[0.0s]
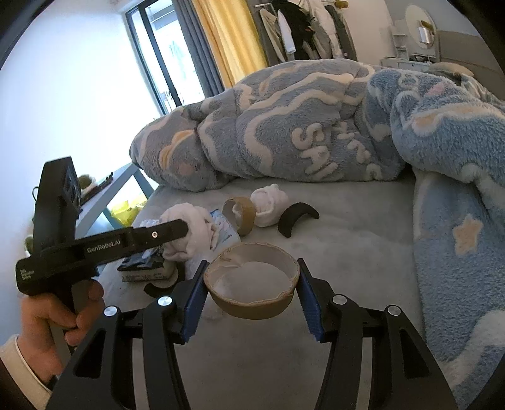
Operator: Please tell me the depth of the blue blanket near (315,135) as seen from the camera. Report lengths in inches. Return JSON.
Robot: {"value_in": 9.5}
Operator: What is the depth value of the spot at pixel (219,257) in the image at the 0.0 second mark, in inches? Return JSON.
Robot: {"value_in": 4.5}
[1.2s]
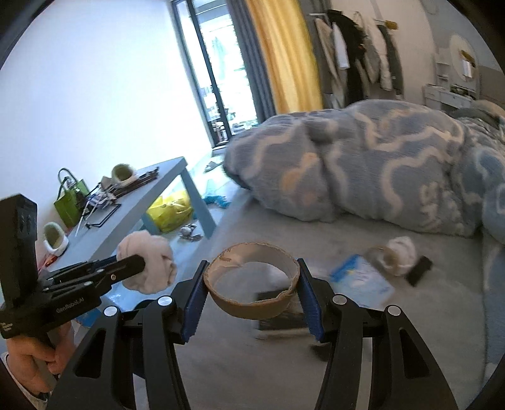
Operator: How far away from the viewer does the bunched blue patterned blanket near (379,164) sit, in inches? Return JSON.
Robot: {"value_in": 9.4}
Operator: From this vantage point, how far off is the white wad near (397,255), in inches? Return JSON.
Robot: {"value_in": 7.3}
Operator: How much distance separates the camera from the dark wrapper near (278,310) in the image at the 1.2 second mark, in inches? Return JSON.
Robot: {"value_in": 3.9}
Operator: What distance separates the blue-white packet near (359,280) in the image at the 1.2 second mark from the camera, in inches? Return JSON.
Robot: {"value_in": 7.5}
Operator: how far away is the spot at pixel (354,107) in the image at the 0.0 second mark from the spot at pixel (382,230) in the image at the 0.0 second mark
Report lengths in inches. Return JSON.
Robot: {"value_in": 8.5}
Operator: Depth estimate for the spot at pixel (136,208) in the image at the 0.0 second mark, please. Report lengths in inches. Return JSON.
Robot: {"value_in": 45.0}
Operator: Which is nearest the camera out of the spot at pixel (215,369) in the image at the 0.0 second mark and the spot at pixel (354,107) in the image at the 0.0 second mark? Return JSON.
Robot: {"value": "spot at pixel (215,369) in the image at the 0.0 second mark"}
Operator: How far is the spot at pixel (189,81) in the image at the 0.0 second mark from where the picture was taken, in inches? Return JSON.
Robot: {"value_in": 71.5}
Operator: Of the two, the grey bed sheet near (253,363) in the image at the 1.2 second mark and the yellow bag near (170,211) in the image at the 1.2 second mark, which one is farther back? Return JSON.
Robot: {"value": "yellow bag"}
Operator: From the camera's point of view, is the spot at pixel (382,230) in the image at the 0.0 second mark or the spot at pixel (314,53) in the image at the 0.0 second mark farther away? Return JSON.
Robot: {"value": "spot at pixel (314,53) in the image at the 0.0 second mark"}
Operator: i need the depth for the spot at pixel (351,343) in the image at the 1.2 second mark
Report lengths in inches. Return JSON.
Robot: {"value_in": 1.9}
